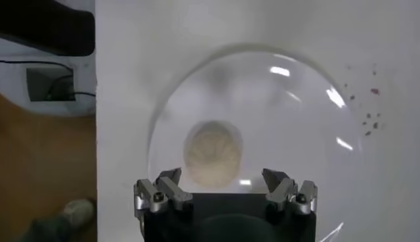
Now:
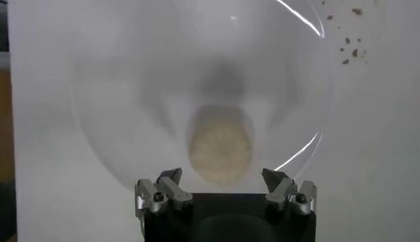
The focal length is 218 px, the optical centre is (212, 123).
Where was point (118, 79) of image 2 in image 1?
[183, 158]
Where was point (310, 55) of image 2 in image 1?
[339, 132]
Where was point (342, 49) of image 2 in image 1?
[364, 123]
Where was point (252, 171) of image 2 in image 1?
hidden
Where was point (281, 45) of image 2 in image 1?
[314, 123]
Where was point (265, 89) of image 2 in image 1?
[302, 159]
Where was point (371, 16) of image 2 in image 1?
[387, 94]
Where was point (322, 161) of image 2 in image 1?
[352, 219]
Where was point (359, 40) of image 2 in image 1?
[378, 115]
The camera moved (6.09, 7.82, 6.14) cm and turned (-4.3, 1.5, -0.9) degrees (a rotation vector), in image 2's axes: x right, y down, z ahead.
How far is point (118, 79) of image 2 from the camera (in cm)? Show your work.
Match in image 1: (183, 158)
Lens distortion: small
With the camera's turn undone = (183, 158) rotated by (4.3, -1.5, 0.9) degrees = (177, 141)
Parallax in y = 141 - 79 = 62 px
Pixels from centre = 141 - 123 = 18 px
Depth = (focal length * move down - pixels from centre * move ahead) / parallax = (218 * 7.82 - 18 * 6.14) / 62 = (1704.76 - 110.52) / 62 = 1594.24 / 62 = 25.7 cm
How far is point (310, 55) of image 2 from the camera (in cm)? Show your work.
Match in image 1: (339, 132)
Lens distortion: small
With the camera's turn undone = (339, 132) rotated by (4.3, -1.5, 0.9) degrees = (331, 118)
Parallax in y = 118 - 55 = 63 px
Pixels from centre = 118 - 123 = -5 px
Depth = (focal length * move down - pixels from centre * move ahead) / parallax = (218 * 7.82 - (-5) * 6.14) / 63 = (1704.76 - (-30.7)) / 63 = 1735.46 / 63 = 27.5 cm
